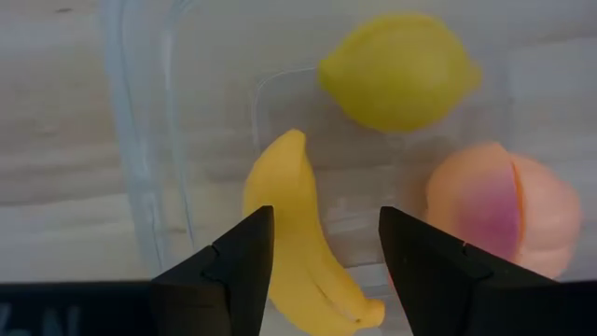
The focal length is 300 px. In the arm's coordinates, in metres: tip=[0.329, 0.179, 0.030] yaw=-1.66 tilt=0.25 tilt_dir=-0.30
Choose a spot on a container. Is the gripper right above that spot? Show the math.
Container: pixel (139, 140)
Spot straight below the gripper: (318, 204)
Offset right in the image ≈ -0.081 m
Offset up in the image ≈ 0.031 m
Image right, in the arm's axes = (cos(yaw), sin(yaw)) = (cos(-1.66), sin(-1.66)) = (-0.089, -0.996)
Image up, in the arm's axes = (-sin(yaw), cos(yaw)) = (0.996, -0.089)
Move = offset right · image right + offset up · image up = -0.081 · (-0.089, -0.996) + 0.031 · (0.996, -0.089) = (0.038, 0.078) m
New position = tip + move = (0.329, 0.179) + (0.038, 0.078) = (0.367, 0.257) m
Distance to move = √(0.038² + 0.078²) = 0.087 m
Lined up (within 0.02 m)? 0.087 ≥ 0.02, so no
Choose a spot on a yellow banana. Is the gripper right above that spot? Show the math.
Yellow banana: pixel (289, 232)
Spot straight below the gripper: (318, 204)
Offset right in the image ≈ -0.014 m
Offset up in the image ≈ -0.004 m
Image right, in the arm's axes = (cos(yaw), sin(yaw)) = (cos(-1.66), sin(-1.66)) = (-0.089, -0.996)
Image up, in the arm's axes = (-sin(yaw), cos(yaw)) = (0.996, -0.089)
Move = offset right · image right + offset up · image up = -0.014 · (-0.089, -0.996) + (-0.004) · (0.996, -0.089) = (-0.003, 0.014) m
New position = tip + move = (0.329, 0.179) + (-0.003, 0.014) = (0.326, 0.193) m
Distance to move = √((-0.003)² + 0.014²) = 0.014 m
Lined up (within 0.02 m)? 0.014 < 0.02, so yes
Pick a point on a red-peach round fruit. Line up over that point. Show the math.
Red-peach round fruit: pixel (499, 210)
Spot straight below the gripper: (318, 204)
Offset right in the image ≈ 0.058 m
Offset up in the image ≈ 0.006 m
Image right, in the arm's axes = (cos(yaw), sin(yaw)) = (cos(-1.66), sin(-1.66)) = (-0.089, -0.996)
Image up, in the arm's axes = (-sin(yaw), cos(yaw)) = (0.996, -0.089)
Move = offset right · image right + offset up · image up = 0.058 · (-0.089, -0.996) + 0.006 · (0.996, -0.089) = (0.001, -0.058) m
New position = tip + move = (0.329, 0.179) + (0.001, -0.058) = (0.330, 0.121) m
Distance to move = √(0.001² + (-0.058)²) = 0.058 m
Lined up before moving (within 0.02 m)? 0.058 ≥ 0.02, so no
